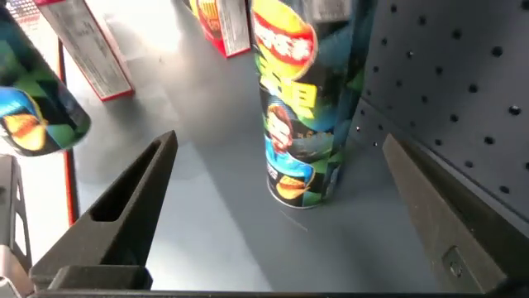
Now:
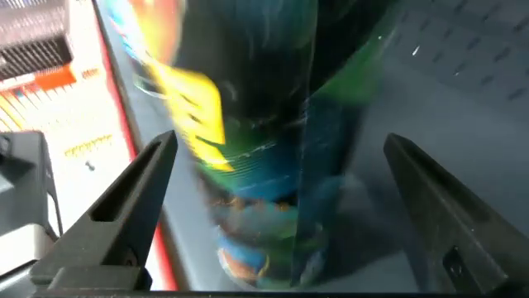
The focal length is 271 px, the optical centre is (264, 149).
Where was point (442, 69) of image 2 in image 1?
hidden
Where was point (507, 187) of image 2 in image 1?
[343, 233]
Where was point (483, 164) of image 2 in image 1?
[332, 211]
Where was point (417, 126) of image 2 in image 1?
hidden
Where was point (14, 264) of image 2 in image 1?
out of view
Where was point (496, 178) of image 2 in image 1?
[337, 225]
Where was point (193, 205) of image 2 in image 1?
hidden
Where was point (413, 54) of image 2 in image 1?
hidden
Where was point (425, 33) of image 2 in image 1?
hidden
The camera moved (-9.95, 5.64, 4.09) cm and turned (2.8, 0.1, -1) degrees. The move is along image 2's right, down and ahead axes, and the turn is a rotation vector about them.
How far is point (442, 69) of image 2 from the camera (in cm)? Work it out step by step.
Match in image 1: hidden, so can't triangulate
Depth ≈ 23.0 cm
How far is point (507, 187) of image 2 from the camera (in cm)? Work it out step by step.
Match in image 1: (343, 233)
Lens distortion: small
With the camera's turn undone = (343, 233) rotated by (-2.8, -0.1, 1) degrees = (342, 249)
Parallax in x = 342 - 507 = -165 px
Pixels from centre = 342 - 264 = 78 px
Depth = (focal length * move right - pixels from centre * move ahead) / parallax = (271 * (-9.95) - 78 * 4.09) / (-165) = (-2696.45 - 319.02) / (-165) = -3015.47 / (-165) = 18.3 cm
